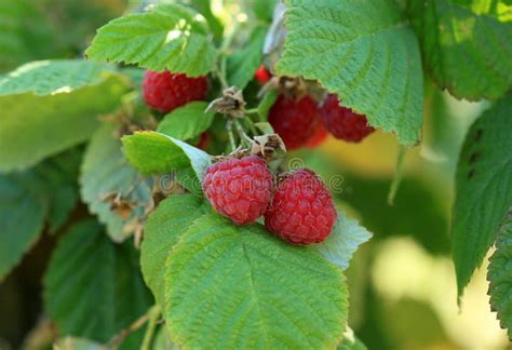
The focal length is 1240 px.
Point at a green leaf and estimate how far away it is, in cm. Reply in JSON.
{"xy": [158, 41], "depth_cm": 36.9}
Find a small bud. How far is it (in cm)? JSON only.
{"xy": [229, 104], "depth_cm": 37.8}
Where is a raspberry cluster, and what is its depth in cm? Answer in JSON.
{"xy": [280, 210], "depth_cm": 34.6}
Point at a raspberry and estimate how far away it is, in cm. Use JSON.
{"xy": [301, 210], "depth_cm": 34.2}
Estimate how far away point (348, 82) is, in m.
0.354
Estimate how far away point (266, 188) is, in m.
0.344
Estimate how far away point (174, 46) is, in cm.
37.4
